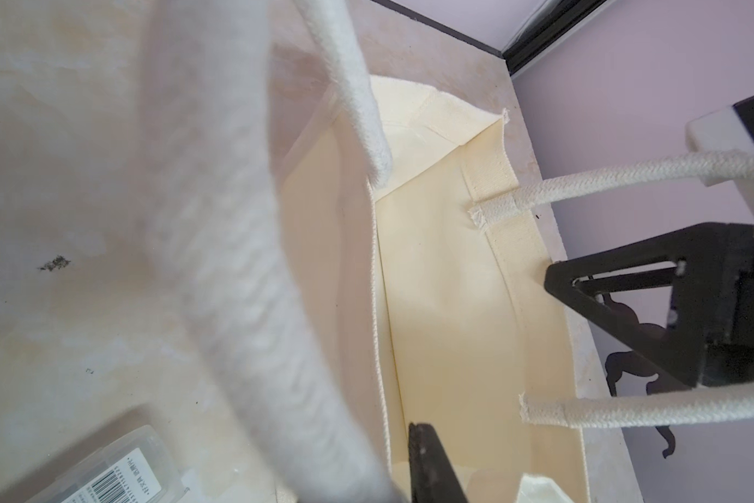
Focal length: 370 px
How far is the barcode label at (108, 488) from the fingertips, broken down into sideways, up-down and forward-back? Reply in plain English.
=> 13.9 centimetres left, 10.3 centimetres down and 5.4 centimetres forward from the fingertips.
